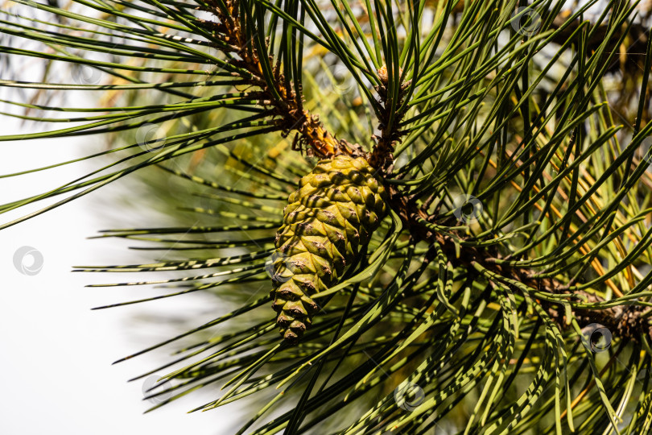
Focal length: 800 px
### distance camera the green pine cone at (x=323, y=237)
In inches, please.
11.7 inches.

